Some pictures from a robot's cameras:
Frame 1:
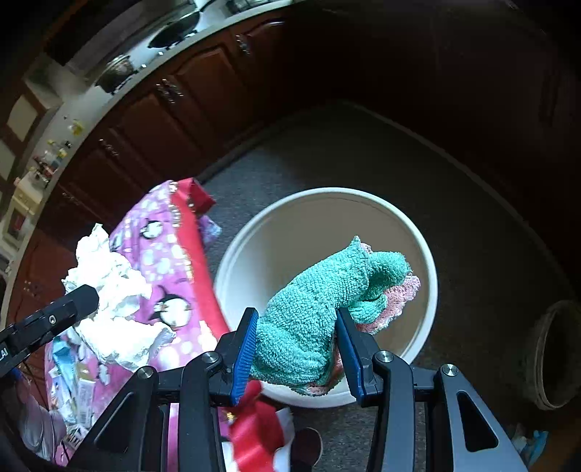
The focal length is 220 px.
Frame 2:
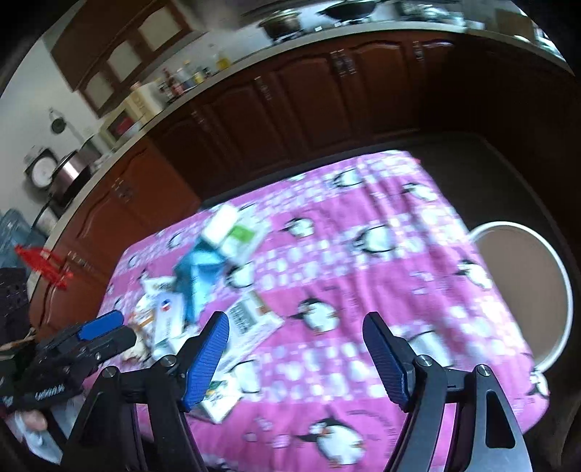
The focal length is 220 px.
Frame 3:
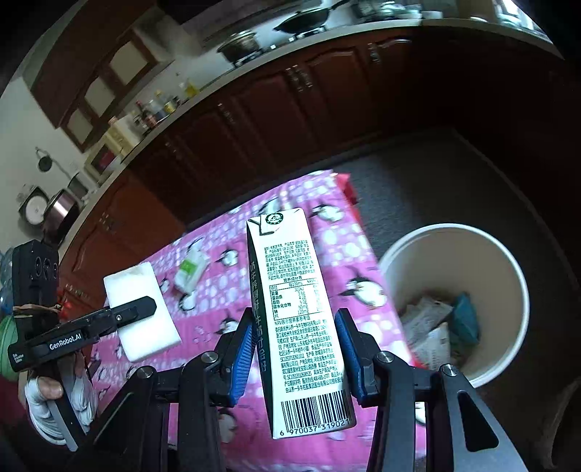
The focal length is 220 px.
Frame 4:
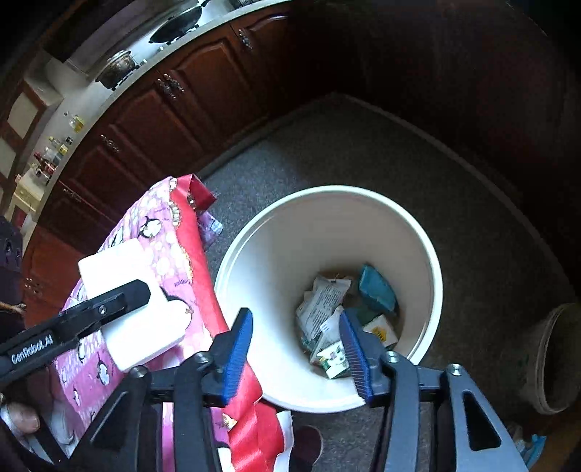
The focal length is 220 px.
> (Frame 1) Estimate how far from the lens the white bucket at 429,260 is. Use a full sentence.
Judging by eye, the white bucket at 429,260 is 0.217 m from the camera.
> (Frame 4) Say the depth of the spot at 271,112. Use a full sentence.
From the lens, the spot at 271,112 is about 1.101 m away.
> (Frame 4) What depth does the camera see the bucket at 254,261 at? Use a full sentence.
The camera is separated from the bucket at 254,261 by 0.336 m.
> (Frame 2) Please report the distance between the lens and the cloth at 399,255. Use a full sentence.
The camera is separated from the cloth at 399,255 by 0.235 m.
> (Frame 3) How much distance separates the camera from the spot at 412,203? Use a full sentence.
The range from the camera to the spot at 412,203 is 0.928 m.
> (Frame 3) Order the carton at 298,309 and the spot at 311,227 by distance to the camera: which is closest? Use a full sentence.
Between the carton at 298,309 and the spot at 311,227, the one that comes first in depth is the carton at 298,309.
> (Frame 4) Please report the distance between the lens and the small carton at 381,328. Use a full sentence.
From the lens, the small carton at 381,328 is about 0.314 m away.
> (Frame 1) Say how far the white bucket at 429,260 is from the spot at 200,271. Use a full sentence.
distance from the white bucket at 429,260 to the spot at 200,271 is roughly 0.261 m
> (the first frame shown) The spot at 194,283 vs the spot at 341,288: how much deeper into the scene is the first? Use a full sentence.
The spot at 194,283 is farther from the camera than the spot at 341,288 by 0.099 m.
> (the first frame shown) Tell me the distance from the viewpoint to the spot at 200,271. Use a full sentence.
The camera sees the spot at 200,271 at a depth of 0.244 m.
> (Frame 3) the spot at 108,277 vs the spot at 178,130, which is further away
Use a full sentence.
Of the spot at 108,277 and the spot at 178,130, the more distant from the viewpoint is the spot at 178,130.
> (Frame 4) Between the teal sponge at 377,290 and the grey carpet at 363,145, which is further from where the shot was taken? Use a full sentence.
In terms of distance to the camera, between the grey carpet at 363,145 and the teal sponge at 377,290 the larger belongs to the grey carpet.
